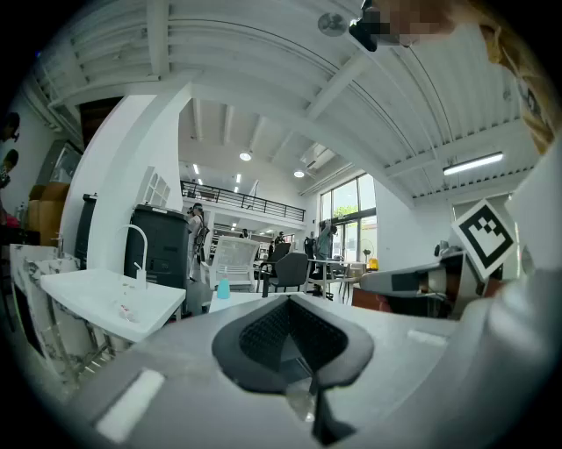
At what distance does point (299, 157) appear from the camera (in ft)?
18.651

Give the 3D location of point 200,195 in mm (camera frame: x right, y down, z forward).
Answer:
(-3780, -1436, 5428)

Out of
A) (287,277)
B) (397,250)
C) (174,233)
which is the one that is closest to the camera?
(174,233)

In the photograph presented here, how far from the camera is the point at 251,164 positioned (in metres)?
6.042

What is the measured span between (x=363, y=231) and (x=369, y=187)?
1651 millimetres

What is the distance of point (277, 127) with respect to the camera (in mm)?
4399

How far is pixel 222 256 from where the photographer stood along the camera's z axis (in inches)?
46.18

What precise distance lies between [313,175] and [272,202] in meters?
2.390

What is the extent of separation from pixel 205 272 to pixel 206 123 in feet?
20.833

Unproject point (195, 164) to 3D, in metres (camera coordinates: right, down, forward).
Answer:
(-4.025, -2.851, 5.113)

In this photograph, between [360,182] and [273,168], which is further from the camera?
[273,168]

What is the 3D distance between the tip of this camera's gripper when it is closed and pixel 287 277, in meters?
1.431

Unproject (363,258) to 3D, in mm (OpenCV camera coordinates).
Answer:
(2847, 1130, 4195)

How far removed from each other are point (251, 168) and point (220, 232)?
3386 millimetres

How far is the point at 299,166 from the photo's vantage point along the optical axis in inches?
245.08

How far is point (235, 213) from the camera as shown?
18.461ft

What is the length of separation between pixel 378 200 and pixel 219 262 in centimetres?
466.6

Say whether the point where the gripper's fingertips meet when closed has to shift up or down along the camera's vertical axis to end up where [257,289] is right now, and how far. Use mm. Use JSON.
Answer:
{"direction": "down", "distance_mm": 792}

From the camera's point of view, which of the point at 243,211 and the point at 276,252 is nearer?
the point at 276,252

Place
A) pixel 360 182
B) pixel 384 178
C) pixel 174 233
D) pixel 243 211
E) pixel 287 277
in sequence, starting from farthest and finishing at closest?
1. pixel 243 211
2. pixel 360 182
3. pixel 384 178
4. pixel 287 277
5. pixel 174 233

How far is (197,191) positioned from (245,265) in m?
5.750

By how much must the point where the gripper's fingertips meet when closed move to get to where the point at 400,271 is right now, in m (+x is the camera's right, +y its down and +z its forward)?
(0.122, -0.003, 0.004)

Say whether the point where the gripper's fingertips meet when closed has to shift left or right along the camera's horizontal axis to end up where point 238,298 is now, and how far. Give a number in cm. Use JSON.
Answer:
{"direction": "left", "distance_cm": 29.1}

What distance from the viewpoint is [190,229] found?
3.727ft

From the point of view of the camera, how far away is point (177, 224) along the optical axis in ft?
3.181

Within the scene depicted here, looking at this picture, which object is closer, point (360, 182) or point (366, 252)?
point (366, 252)

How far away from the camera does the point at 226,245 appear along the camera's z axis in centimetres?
116.4
